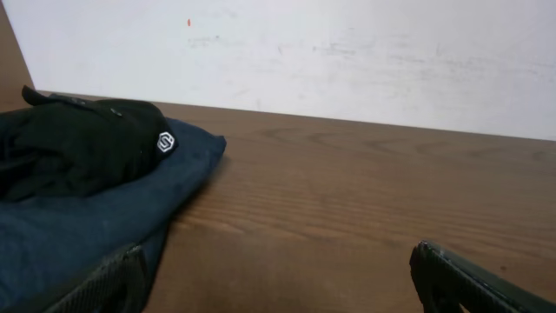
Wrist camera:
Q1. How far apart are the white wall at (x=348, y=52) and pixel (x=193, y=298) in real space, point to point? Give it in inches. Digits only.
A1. 19.4

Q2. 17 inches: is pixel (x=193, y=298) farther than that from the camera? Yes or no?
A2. no

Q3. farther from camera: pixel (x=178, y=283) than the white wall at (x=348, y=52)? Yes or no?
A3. no

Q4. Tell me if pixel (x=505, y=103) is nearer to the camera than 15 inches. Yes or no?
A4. no

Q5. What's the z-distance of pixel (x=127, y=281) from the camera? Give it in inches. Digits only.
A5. 3.3

